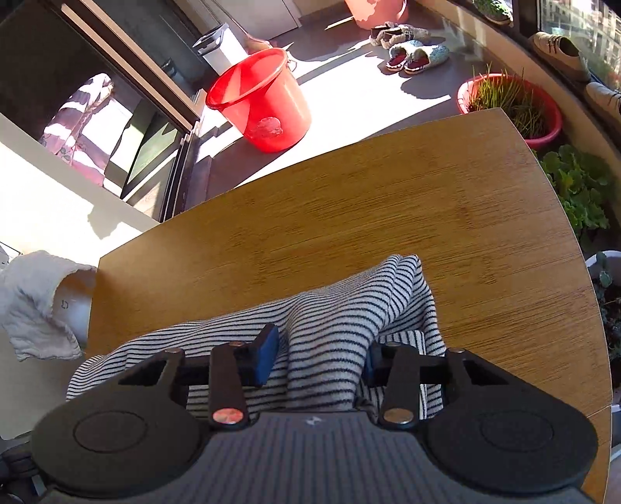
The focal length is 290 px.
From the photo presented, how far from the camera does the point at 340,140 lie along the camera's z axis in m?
0.955

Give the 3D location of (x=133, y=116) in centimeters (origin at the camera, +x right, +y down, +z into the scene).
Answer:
(-128.5, -105.1, 156.7)

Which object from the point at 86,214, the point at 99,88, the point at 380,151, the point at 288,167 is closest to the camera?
the point at 380,151

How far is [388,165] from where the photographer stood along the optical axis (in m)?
0.227

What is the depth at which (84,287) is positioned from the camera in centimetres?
38.6

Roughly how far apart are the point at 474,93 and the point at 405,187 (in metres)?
0.788

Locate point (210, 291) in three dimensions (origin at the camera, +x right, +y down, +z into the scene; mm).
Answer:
(-96, 25, 256)

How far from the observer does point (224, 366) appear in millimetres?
78

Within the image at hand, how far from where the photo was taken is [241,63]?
2.969ft

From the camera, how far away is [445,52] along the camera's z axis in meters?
0.885

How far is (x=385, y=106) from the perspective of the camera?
0.936 meters

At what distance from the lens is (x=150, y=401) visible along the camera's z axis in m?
0.056

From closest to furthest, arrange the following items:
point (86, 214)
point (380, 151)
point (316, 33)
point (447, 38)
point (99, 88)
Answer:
1. point (380, 151)
2. point (86, 214)
3. point (447, 38)
4. point (99, 88)
5. point (316, 33)

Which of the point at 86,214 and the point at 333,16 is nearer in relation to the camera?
the point at 86,214

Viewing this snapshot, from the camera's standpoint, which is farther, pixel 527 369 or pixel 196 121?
pixel 196 121

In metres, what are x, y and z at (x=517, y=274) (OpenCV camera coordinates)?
(0.133, 0.007, 0.158)

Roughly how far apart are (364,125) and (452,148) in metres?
0.832

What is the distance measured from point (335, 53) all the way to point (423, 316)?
5.156ft

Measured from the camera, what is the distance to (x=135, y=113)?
1588 millimetres

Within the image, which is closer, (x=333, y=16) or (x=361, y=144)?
(x=361, y=144)

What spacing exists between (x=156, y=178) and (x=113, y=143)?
1.576 feet

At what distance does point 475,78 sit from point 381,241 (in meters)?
0.888

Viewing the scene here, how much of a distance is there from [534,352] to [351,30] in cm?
184.5
